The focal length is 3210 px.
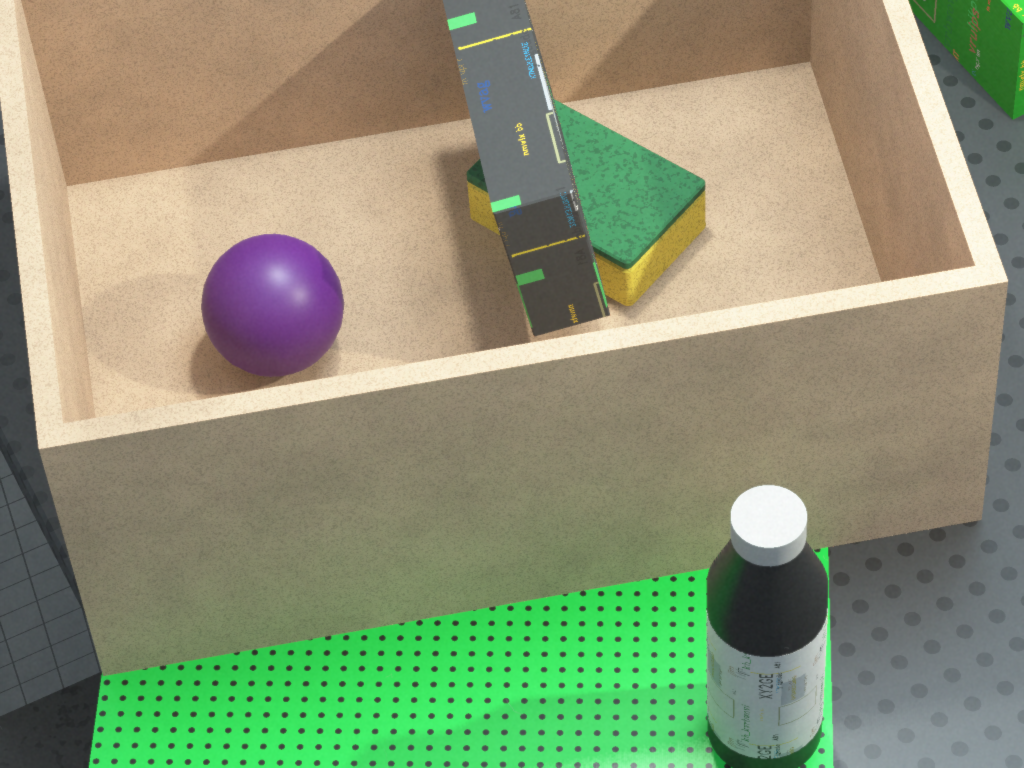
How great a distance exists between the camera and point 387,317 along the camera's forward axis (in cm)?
153.7

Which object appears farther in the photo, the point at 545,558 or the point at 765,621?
the point at 545,558

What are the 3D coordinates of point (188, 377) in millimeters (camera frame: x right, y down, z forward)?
(-153, -3, 1521)

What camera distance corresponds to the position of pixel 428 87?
158.9cm

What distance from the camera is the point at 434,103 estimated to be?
62.96 inches

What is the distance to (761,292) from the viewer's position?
1.535 meters

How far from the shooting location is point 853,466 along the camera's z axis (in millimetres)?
1401

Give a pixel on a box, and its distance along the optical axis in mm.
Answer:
(526,163), 1425 mm

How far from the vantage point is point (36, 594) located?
240.2cm

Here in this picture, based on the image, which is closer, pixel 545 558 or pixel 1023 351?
pixel 545 558

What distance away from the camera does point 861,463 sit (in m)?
1.400

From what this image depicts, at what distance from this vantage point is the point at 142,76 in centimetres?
154.8

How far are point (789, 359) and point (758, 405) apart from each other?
0.101 ft

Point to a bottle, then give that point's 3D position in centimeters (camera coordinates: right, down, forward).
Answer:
(766, 635), at (10.2, 10.1, 128.9)

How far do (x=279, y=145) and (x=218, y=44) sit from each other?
0.264 feet

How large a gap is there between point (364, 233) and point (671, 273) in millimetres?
152

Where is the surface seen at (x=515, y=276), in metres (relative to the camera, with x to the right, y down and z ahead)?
(0.002, -0.048, 1.445)

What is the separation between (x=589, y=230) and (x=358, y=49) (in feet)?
0.488
